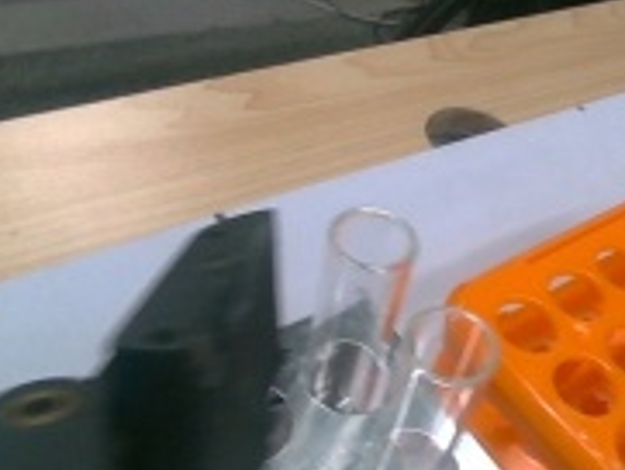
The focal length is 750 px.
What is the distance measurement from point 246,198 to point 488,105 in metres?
0.153

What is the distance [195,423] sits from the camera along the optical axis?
0.075 m

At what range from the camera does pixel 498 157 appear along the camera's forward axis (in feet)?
1.094

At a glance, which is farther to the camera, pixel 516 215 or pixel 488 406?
pixel 516 215

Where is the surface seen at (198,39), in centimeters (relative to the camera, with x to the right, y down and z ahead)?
(-22.9, -40.4, 160.4)

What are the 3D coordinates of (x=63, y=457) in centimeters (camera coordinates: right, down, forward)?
(-2.0, 1.9, 6.5)

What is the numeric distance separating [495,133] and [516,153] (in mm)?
16

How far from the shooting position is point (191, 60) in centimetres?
155.2

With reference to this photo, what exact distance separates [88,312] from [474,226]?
0.149 m

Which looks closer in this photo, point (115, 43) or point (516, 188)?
point (516, 188)

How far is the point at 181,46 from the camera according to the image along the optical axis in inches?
62.06

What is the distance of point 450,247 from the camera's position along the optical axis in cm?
28.9

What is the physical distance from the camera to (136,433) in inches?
3.00

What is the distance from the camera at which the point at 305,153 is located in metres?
0.345

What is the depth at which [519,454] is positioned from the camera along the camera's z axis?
195mm

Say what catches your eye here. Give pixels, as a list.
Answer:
- clear tube (364, 295)

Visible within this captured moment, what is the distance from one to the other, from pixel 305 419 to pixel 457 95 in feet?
0.949

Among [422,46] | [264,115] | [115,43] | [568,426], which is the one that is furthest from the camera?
[115,43]
